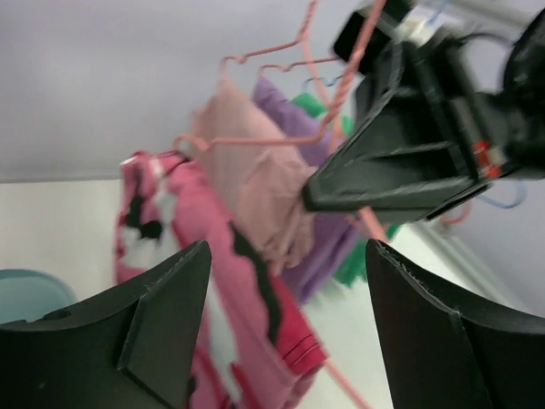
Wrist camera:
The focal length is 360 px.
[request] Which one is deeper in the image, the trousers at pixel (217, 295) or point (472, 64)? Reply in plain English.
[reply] Measured from the camera, the farther of point (472, 64) and the trousers at pixel (217, 295) is point (472, 64).
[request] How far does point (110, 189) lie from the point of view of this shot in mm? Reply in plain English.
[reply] The z-distance from the camera to point (110, 189) is 702 millimeters.
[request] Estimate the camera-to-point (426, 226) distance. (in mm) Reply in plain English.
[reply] The estimated depth of point (426, 226) from the camera is 868 millimeters.
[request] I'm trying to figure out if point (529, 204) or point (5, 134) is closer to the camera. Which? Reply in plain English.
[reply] Of point (529, 204) and point (5, 134), the shallower in depth is point (5, 134).
